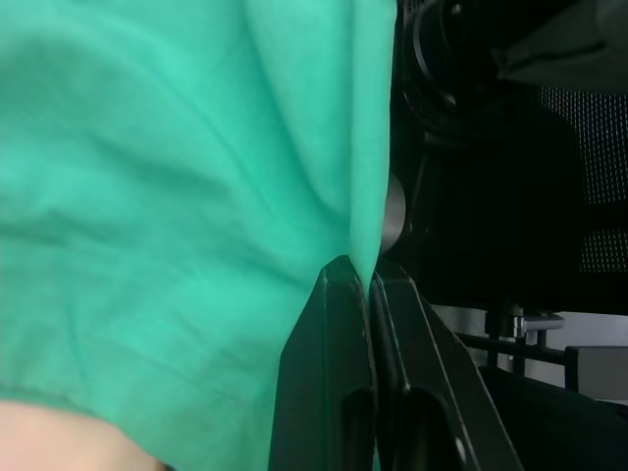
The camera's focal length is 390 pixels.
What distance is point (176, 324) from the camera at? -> around 4.1 inches
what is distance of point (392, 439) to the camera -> around 2.5 inches
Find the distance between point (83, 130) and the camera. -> around 4.0 inches
